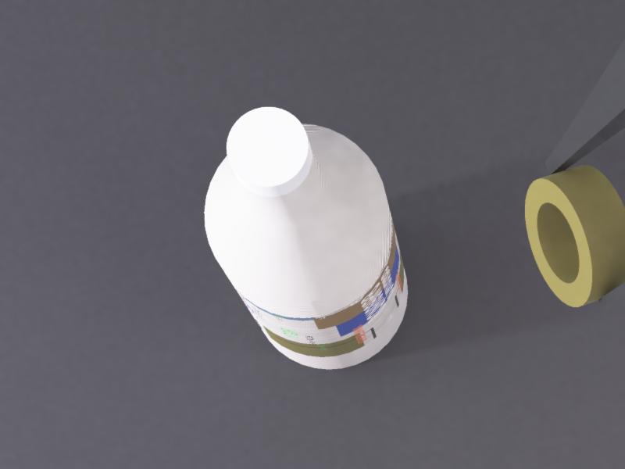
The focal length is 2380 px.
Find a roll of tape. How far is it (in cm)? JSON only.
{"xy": [577, 234], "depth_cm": 88.2}
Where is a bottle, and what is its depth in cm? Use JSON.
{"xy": [307, 239], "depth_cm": 93.8}
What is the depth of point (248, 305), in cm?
104.4
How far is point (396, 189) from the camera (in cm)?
117.0
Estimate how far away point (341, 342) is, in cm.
108.3
